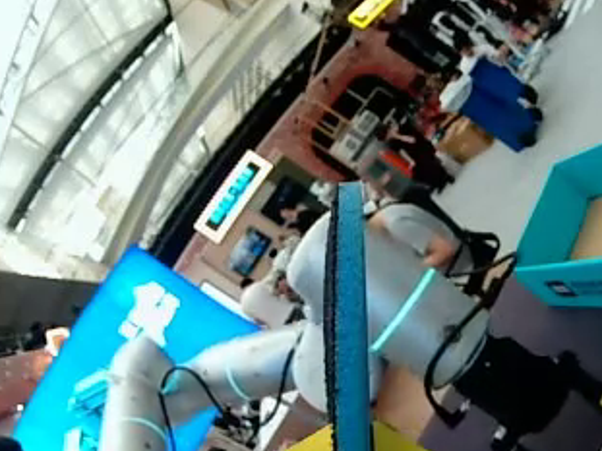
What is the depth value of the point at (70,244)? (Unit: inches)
231.6 inches
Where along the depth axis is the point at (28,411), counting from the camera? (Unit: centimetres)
115.3 centimetres
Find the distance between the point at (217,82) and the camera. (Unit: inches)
249.8 inches
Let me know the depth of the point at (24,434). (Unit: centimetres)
111.2 centimetres
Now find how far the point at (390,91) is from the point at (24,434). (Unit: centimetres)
675.9 centimetres
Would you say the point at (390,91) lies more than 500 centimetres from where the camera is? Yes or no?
Yes
